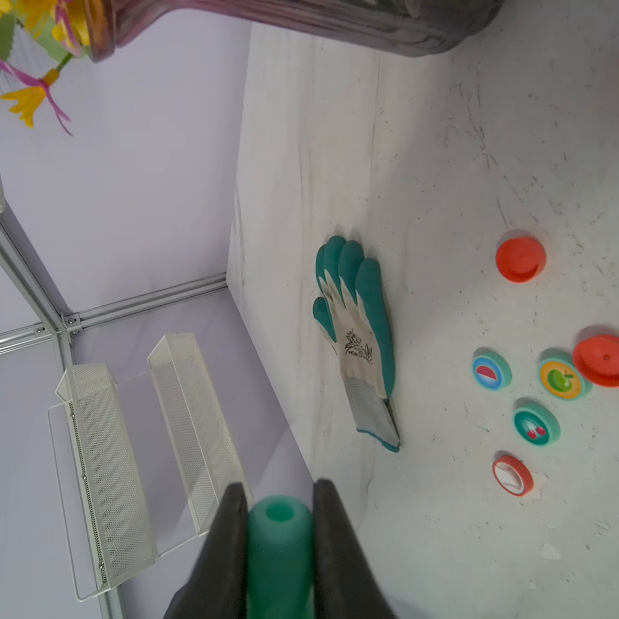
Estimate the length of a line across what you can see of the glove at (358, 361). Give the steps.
Real span ≈ 22.8 cm
Opposite edges: (336, 235), (371, 435)
Span in the image = √((371 - 336)² + (435 - 235)²) = 203 px
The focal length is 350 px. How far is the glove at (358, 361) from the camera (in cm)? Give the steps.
Distance from the camera = focal length · real span / span in the image = 350 · 22.8 / 203 = 39.3 cm
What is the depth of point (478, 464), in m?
0.296
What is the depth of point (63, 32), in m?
0.129
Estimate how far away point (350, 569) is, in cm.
6.4
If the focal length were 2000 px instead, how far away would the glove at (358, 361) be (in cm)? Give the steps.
Distance from the camera = focal length · real span / span in the image = 2000 · 22.8 / 203 = 224.6 cm
